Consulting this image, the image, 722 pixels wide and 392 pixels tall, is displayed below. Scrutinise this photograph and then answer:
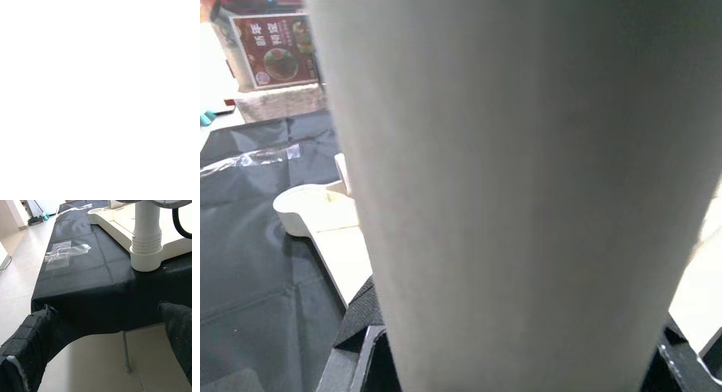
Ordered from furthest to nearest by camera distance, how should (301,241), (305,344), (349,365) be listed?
(301,241)
(305,344)
(349,365)

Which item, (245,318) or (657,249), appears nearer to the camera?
(657,249)

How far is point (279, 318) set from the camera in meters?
0.251

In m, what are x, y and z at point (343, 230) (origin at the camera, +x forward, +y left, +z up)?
(0.320, 0.111, -0.038)

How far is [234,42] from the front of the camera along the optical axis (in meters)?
0.878

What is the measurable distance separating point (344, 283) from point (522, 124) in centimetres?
25.5

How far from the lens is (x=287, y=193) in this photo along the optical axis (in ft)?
1.174

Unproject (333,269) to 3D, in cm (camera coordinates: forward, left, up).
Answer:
(27.3, 10.2, -6.5)

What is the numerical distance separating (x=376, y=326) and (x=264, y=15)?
106.9cm

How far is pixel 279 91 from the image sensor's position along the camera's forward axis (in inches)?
35.66

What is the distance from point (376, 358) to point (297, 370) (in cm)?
19.6

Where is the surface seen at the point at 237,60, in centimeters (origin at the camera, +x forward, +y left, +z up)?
(89.9, 60.2, 35.6)

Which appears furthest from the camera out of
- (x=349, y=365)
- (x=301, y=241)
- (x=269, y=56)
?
(x=269, y=56)

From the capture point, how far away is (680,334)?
0.065m

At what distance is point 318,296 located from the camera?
266 millimetres

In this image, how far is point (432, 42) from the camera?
1.38 inches

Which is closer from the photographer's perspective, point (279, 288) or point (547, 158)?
point (547, 158)

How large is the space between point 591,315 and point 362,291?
0.182ft

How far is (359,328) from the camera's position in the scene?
0.066 m

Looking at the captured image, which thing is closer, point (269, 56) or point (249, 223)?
point (249, 223)

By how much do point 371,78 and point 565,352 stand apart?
0.048m

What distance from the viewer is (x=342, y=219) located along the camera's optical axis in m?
0.334
